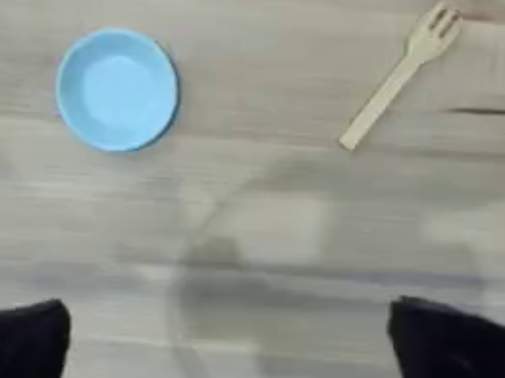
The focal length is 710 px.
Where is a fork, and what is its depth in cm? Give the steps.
Pixel: (399, 80)
Edge pixels: (349, 123), (457, 8)
Apparent size = sqrt((457 - 349)^2 + (123 - 8)^2) = 158 px
Physical size: about 10.2 cm
Depth = focal length * physical size / apparent size = 710 * 10.2 / 158 = 45.8 cm
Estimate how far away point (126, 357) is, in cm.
48.9
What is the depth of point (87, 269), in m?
0.482
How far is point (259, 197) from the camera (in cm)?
47.7
